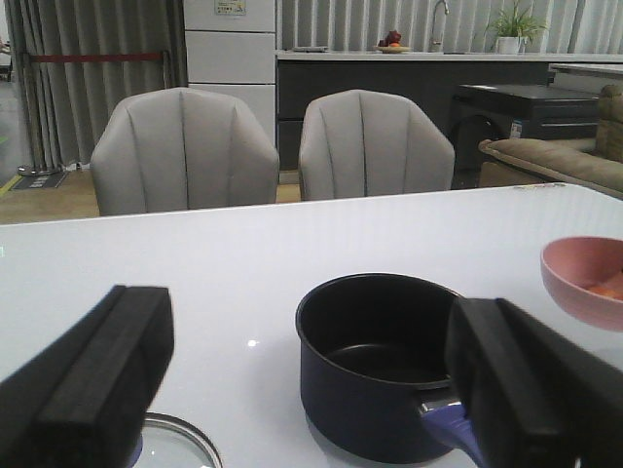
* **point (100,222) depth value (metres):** 0.829
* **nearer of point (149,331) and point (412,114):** point (149,331)
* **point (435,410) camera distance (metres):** 0.329
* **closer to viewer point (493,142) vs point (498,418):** point (498,418)
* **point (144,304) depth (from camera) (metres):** 0.091
